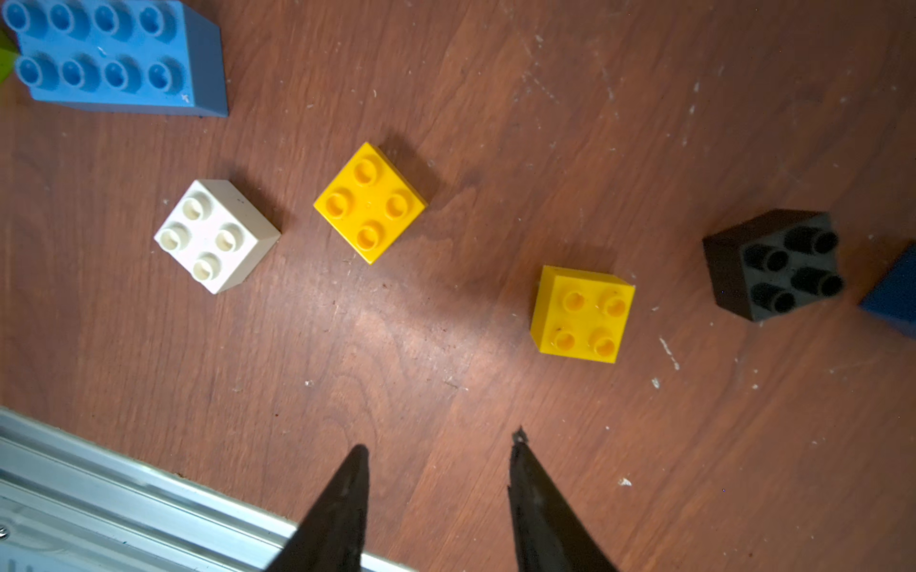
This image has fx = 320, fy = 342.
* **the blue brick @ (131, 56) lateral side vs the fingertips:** Left
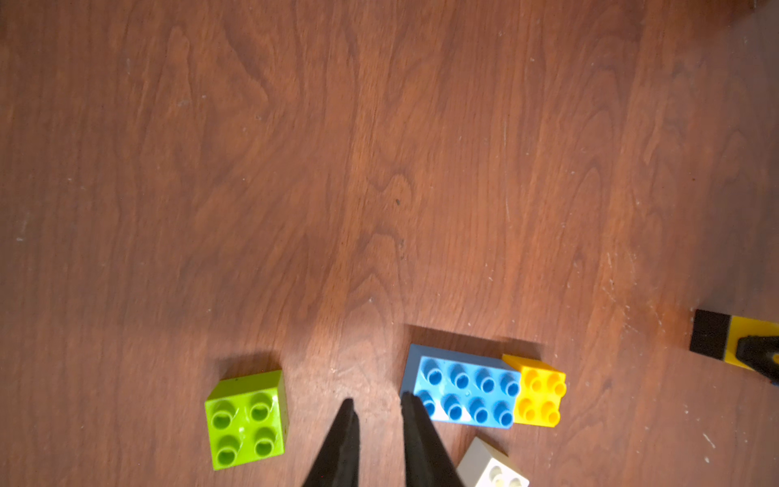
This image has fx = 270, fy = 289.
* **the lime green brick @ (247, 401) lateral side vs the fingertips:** Left
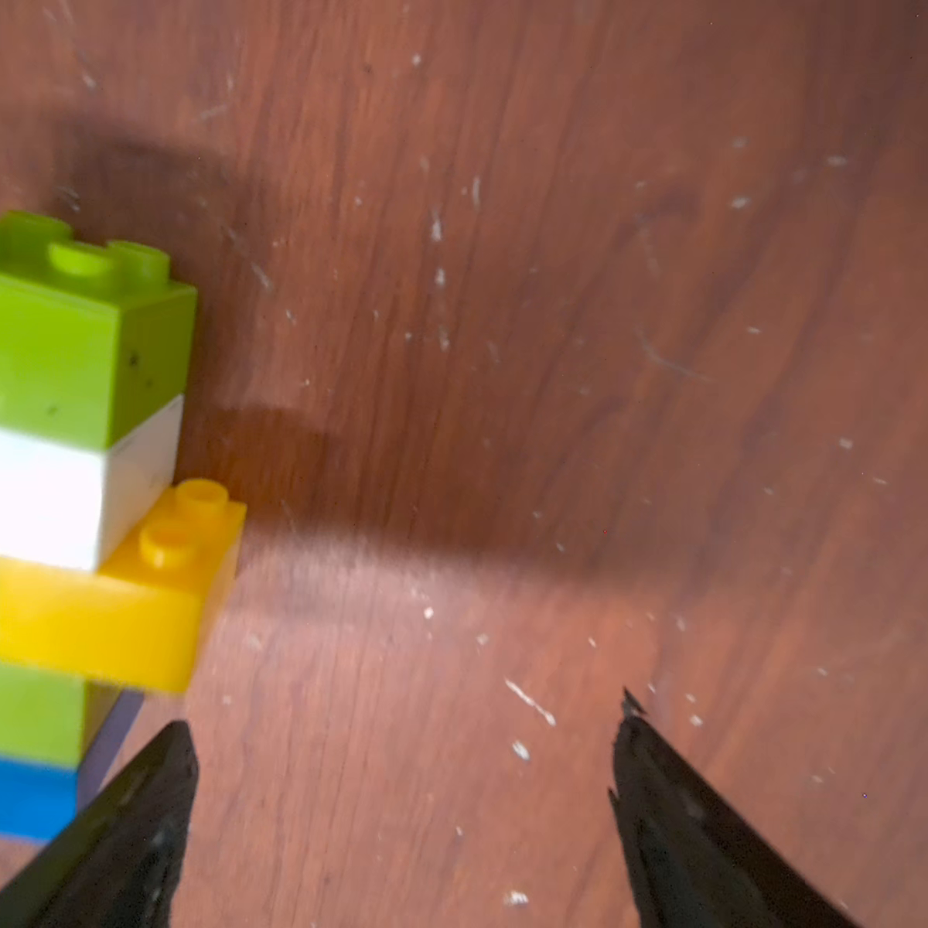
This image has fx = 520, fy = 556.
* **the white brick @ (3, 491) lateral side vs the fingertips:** Left
